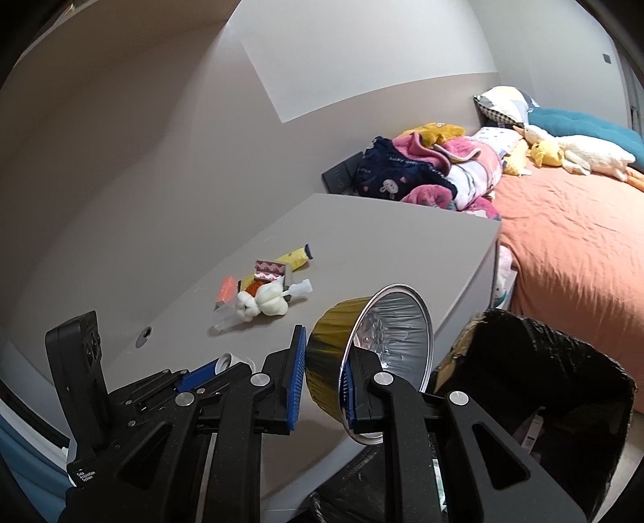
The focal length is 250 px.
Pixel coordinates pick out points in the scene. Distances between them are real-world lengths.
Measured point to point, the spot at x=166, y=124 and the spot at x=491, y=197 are 105 cm apart.
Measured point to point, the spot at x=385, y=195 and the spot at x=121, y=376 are 79 cm apart.
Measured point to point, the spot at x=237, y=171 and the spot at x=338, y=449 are 57 cm apart.
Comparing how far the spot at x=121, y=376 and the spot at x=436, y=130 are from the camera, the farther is the spot at x=436, y=130.
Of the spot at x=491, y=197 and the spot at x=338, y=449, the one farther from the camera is the spot at x=491, y=197.
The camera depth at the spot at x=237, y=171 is 53 cm.
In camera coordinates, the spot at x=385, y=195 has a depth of 61 cm.
